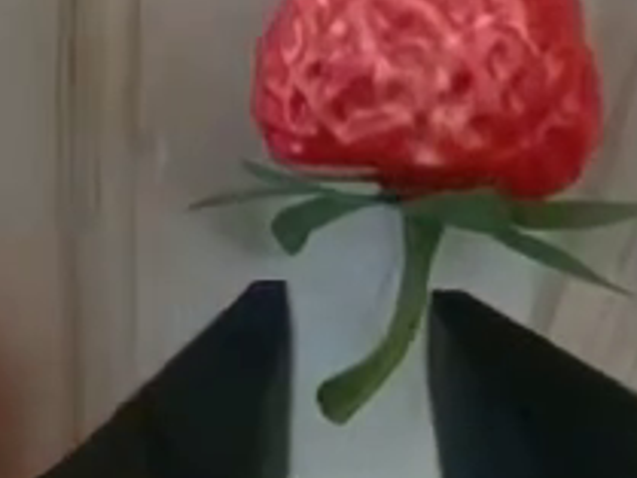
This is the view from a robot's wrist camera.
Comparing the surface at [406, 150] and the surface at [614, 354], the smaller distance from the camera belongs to the surface at [406, 150].
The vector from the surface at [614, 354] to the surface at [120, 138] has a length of 7 centimetres.
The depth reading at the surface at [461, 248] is 12 centimetres.
